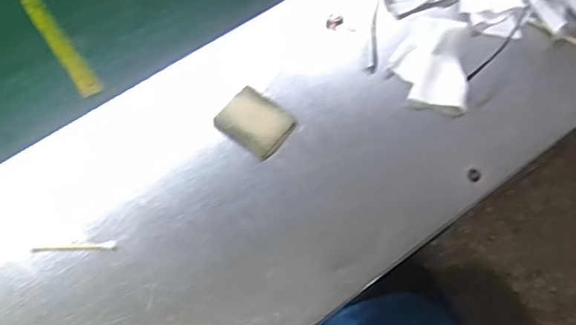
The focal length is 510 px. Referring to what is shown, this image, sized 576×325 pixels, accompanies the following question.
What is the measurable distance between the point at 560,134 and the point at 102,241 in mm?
403

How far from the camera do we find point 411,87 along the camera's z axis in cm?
48.3

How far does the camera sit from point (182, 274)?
395 mm

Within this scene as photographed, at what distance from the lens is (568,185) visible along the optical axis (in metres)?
1.262

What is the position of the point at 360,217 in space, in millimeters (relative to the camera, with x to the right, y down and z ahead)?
(60, 47, 432)

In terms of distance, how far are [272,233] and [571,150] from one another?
1104 millimetres

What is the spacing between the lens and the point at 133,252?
0.397 m

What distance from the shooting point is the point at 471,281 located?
1156 mm

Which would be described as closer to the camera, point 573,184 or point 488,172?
point 488,172

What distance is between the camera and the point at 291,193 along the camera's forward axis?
43.3 centimetres

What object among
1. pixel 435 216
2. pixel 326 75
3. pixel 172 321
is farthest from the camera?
pixel 326 75

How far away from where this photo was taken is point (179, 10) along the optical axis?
53.6cm

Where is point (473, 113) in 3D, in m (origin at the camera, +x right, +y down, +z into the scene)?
(0.166, -0.043, 0.480)

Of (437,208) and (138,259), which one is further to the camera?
(437,208)

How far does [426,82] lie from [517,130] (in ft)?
0.291

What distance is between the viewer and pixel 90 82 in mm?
495

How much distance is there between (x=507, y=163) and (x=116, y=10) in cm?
40.6

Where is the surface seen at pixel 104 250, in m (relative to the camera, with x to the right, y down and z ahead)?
(-0.149, 0.071, 0.395)

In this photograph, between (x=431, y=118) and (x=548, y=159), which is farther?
(x=548, y=159)

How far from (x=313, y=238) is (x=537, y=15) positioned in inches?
12.38

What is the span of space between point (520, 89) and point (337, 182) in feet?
0.640

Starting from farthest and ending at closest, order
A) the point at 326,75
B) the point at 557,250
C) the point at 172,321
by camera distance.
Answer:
the point at 557,250 > the point at 326,75 > the point at 172,321

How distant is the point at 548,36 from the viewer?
20.27 inches
